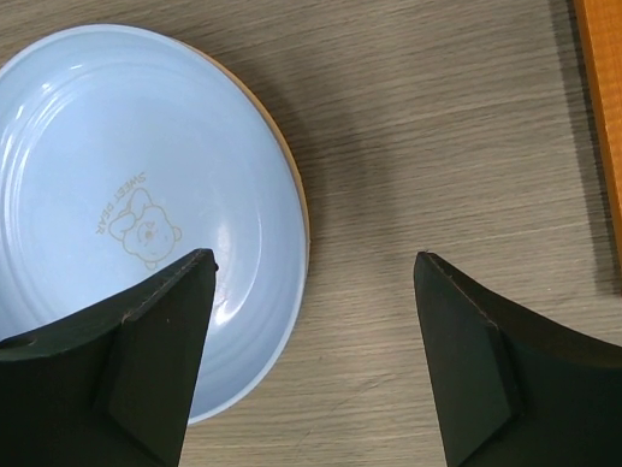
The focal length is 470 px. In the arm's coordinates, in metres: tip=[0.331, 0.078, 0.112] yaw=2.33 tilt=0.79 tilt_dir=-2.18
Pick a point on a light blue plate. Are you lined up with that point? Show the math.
Light blue plate: pixel (114, 154)
Going straight down, the gripper lands at: (351, 220)
Gap right in the image: about -0.125 m
Gap up in the image: about 0.033 m
Image right, in the arm's axes = (cos(yaw), sin(yaw)) = (cos(2.33), sin(2.33)) = (-0.688, 0.725)
Image up, in the arm's axes = (-sin(yaw), cos(yaw)) = (-0.725, -0.688)
Move = gap right * image right + gap up * image up = -0.125 * (-0.688, 0.725) + 0.033 * (-0.725, -0.688) = (0.062, -0.113) m
New position = tip + move = (0.331, 0.078) + (0.062, -0.113) = (0.393, -0.035) m
Distance to move = sqrt(0.062^2 + (-0.113)^2) = 0.129 m
Lined up (within 0.02 m)? 0.129 >= 0.02, so no
